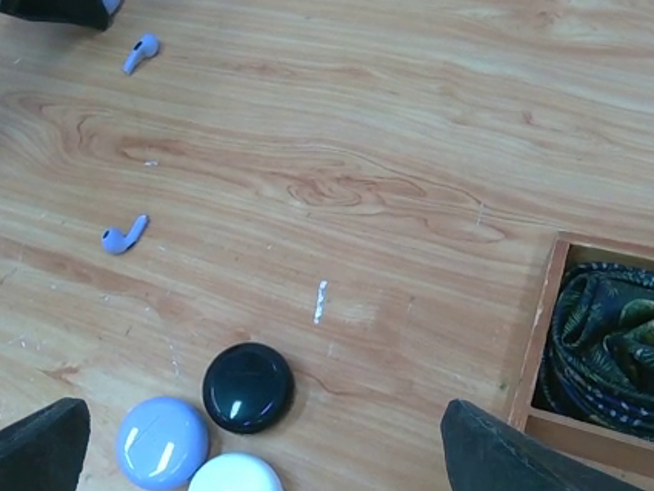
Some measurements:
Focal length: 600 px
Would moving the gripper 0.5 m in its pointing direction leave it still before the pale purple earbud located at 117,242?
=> No.
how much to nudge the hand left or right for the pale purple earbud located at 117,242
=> Left: 0.100 m.
